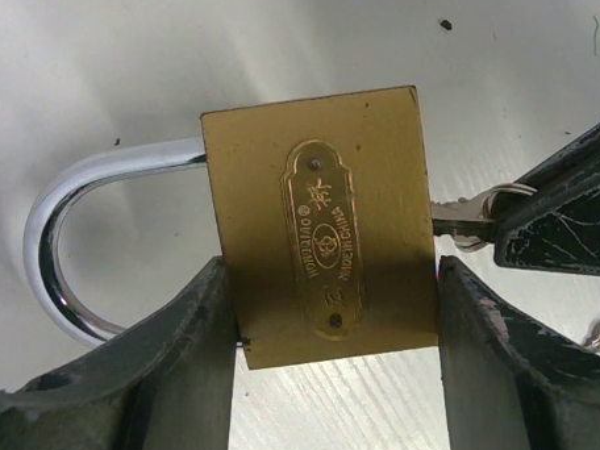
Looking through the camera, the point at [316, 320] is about 0.14 metres away.
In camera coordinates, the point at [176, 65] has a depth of 0.17 metres.
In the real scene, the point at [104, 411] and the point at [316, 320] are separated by 0.08 metres, point to point.
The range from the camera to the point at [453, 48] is 0.21 metres.
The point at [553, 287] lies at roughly 0.24 metres from the camera.
